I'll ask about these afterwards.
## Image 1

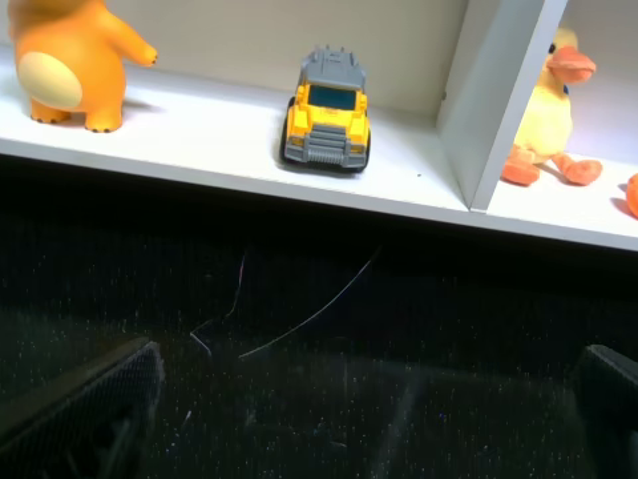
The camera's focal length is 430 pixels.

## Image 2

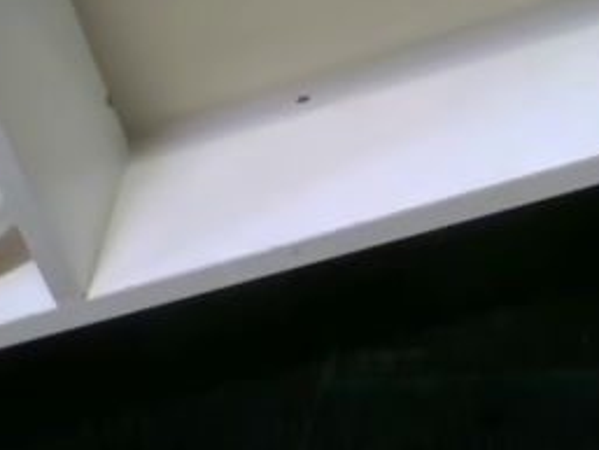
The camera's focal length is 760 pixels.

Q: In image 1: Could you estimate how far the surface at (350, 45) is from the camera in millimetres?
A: 438mm
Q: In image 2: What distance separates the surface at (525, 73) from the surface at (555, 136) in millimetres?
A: 71mm
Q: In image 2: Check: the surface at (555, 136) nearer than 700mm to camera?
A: yes
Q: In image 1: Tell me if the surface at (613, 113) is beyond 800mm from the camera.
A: no
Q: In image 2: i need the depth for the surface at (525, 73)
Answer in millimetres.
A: 371mm
